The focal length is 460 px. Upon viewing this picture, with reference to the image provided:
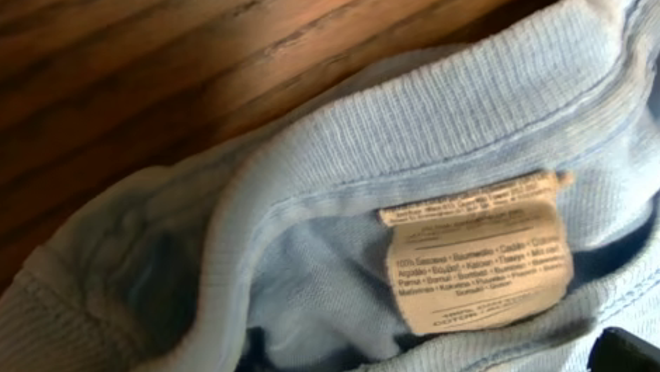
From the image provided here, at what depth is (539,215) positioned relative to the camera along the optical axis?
85mm

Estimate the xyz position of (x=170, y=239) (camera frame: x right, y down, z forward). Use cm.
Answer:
(-3.0, 1.0, 9.1)

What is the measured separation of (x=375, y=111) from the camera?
0.081m

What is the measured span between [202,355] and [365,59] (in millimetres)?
67

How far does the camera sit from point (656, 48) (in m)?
0.091

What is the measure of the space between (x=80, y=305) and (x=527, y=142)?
0.283 feet

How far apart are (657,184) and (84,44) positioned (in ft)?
0.378

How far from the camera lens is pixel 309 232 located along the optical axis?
0.291ft

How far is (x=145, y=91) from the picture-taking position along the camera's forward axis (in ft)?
0.290

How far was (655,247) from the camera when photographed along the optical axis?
9.6 cm

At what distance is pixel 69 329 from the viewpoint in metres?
0.084

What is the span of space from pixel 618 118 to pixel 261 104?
0.236 feet

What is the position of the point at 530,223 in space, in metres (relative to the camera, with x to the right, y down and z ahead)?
(0.039, 0.007, 0.085)

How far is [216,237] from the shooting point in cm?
8.1

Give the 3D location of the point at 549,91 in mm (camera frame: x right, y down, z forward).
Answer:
(41, -18, 82)

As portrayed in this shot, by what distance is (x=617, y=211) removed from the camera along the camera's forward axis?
8.9 cm

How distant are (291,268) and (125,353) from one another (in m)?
0.033
